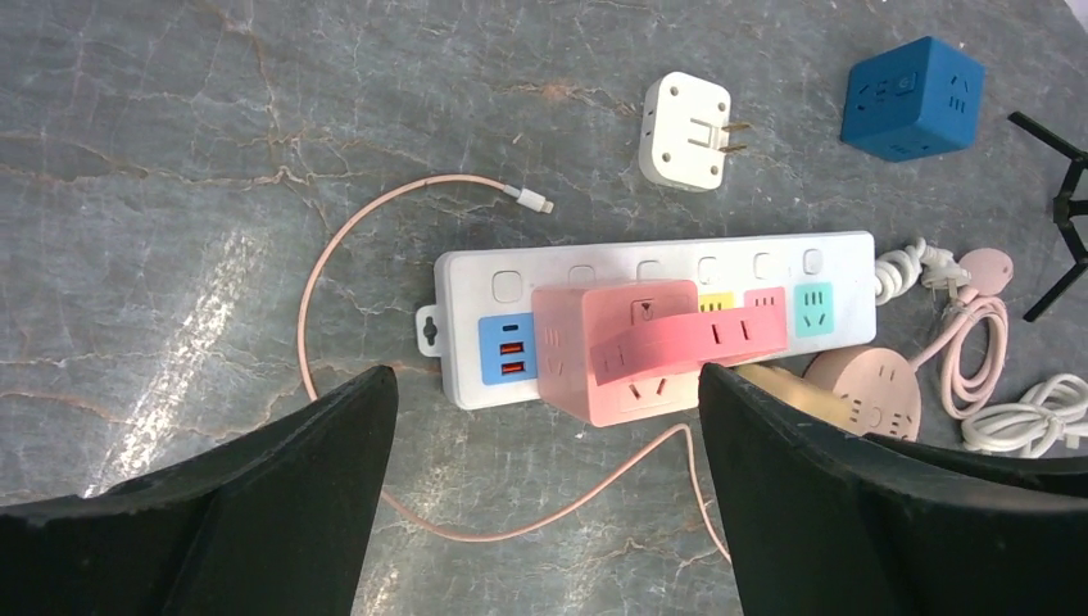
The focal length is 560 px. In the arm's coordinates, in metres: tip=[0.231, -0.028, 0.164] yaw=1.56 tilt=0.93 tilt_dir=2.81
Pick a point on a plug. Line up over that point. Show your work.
Plug: at (685, 146)
Going straight down, the gripper lands at: (436, 342)
Error right in the image: about 0.149 m
Error up in the image: about 0.113 m
Image right, in the arm's axes = (cos(yaw), sin(yaw)) = (cos(1.56), sin(1.56)) = (0.011, 1.000)
Image up, in the arm's axes = (-sin(yaw), cos(yaw)) = (-1.000, 0.011)
Move = error right * image right + error up * image up = 0.149 * (0.011, 1.000) + 0.113 * (-1.000, 0.011) = (-0.111, 0.150) m
Goal = tip + move = (0.231, -0.028) + (-0.111, 0.150) = (0.120, 0.122) m
Length of the move = sqrt((-0.111)^2 + 0.150^2) = 0.187 m
Lined up to begin with (within 0.02 m)? 0.187 >= 0.02, so no
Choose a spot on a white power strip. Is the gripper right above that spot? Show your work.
White power strip: at (802, 270)
Going straight down, the gripper lands at: (436, 342)
Error right in the image: about 0.232 m
Error up in the image: about 0.041 m
Image right, in the arm's axes = (cos(yaw), sin(yaw)) = (cos(1.56), sin(1.56)) = (0.011, 1.000)
Image up, in the arm's axes = (-sin(yaw), cos(yaw)) = (-1.000, 0.011)
Move = error right * image right + error up * image up = 0.232 * (0.011, 1.000) + 0.041 * (-1.000, 0.011) = (-0.038, 0.232) m
Goal = tip + move = (0.231, -0.028) + (-0.038, 0.232) = (0.193, 0.204) m
Length of the move = sqrt((-0.038)^2 + 0.232^2) = 0.235 m
Lined up (within 0.02 m)? 0.235 >= 0.02, so no
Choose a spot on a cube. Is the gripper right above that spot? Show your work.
Cube: at (916, 86)
Going straight down, the gripper lands at: (436, 342)
Error right in the image: about 0.303 m
Error up in the image: about 0.159 m
Image right, in the arm's axes = (cos(yaw), sin(yaw)) = (cos(1.56), sin(1.56)) = (0.011, 1.000)
Image up, in the arm's axes = (-sin(yaw), cos(yaw)) = (-1.000, 0.011)
Move = error right * image right + error up * image up = 0.303 * (0.011, 1.000) + 0.159 * (-1.000, 0.011) = (-0.156, 0.305) m
Goal = tip + move = (0.231, -0.028) + (-0.156, 0.305) = (0.075, 0.277) m
Length of the move = sqrt((-0.156)^2 + 0.305^2) = 0.343 m
Lined up (within 0.02 m)? 0.343 >= 0.02, so no
